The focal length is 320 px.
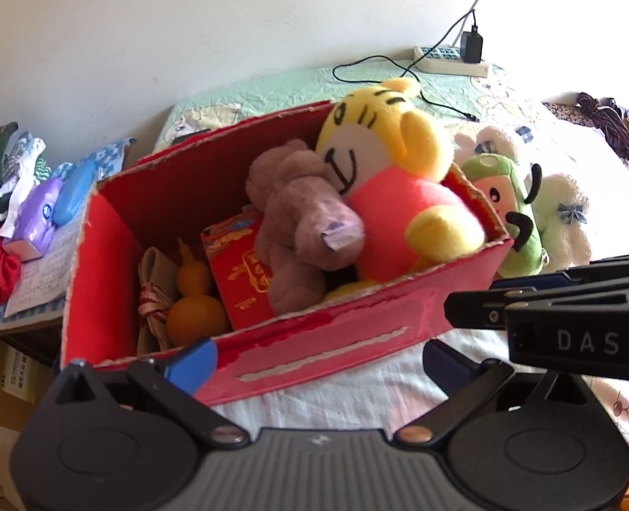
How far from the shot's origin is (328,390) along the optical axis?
0.246 m

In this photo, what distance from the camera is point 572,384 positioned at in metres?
0.066

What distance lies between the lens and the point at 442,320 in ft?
0.741

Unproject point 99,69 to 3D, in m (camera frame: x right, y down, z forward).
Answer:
(-0.471, -0.408, 0.490)

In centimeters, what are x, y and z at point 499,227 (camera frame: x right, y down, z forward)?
(10.9, -1.7, 16.6)

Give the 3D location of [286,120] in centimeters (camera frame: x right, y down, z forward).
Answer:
(-2.5, -11.8, 26.4)

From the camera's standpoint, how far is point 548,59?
1.900 feet

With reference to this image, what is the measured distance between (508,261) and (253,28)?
0.610 m

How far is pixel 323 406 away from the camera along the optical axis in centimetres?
23.9

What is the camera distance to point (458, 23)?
0.528 metres

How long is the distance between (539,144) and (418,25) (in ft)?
1.238

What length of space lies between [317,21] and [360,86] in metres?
0.178

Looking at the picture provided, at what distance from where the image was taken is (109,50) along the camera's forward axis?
0.464 metres

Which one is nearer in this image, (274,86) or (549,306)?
(549,306)

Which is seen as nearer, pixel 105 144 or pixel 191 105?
pixel 191 105

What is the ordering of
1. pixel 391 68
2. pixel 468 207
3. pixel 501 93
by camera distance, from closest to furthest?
pixel 468 207, pixel 501 93, pixel 391 68

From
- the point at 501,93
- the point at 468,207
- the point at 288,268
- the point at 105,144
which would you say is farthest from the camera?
the point at 105,144

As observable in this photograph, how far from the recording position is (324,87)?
1.793ft

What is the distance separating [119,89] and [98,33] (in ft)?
0.497

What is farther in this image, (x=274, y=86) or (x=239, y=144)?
(x=274, y=86)

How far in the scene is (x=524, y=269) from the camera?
24.7cm

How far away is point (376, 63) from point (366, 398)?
2.123 ft

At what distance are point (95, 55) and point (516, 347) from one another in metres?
0.800
